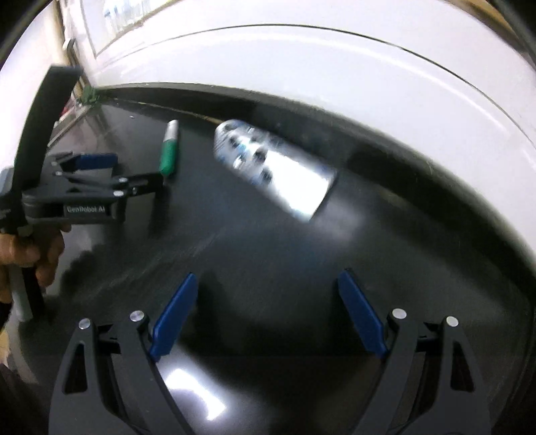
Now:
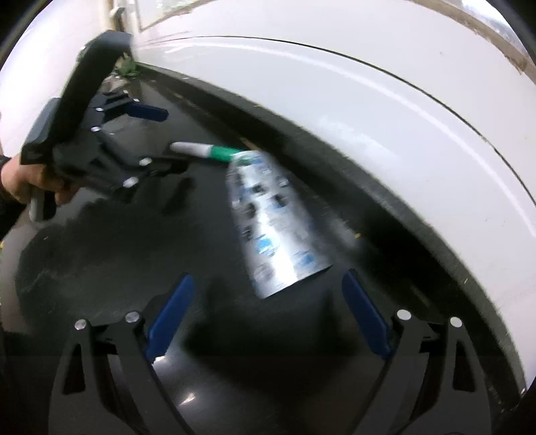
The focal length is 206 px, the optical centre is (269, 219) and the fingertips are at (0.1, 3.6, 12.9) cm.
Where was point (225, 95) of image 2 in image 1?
[185, 88]
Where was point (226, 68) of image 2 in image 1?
[182, 65]
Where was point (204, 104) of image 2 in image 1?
[169, 102]
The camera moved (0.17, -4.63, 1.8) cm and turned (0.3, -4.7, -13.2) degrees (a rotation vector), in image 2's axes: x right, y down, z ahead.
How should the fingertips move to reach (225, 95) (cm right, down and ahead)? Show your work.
Match in image 1: (185, 88)
Lens distortion: too large to triangulate
Depth ≈ 20.5 cm
Right of the camera ≈ -5.1 cm
Down from the camera ≈ -14.5 cm
Offset = (right, down, depth) − fingertips = (-5.1, -14.5, 20.5) − (0.1, 3.6, 12.9) = (-5.2, -18.1, 7.6) cm
If I closed now, would that point be between the fingertips? no
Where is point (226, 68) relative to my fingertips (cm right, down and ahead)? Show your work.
Match in image 1: (182, 65)
Lens distortion: too large to triangulate
Depth ≈ 18.7 cm
Right of the camera ≈ -4.9 cm
Down from the camera ≈ -17.5 cm
Offset = (right, down, depth) − fingertips = (-4.9, -17.5, 18.7) − (0.1, 3.6, 12.9) = (-5.0, -21.1, 5.8) cm
If I closed now, would that point be between the fingertips? no
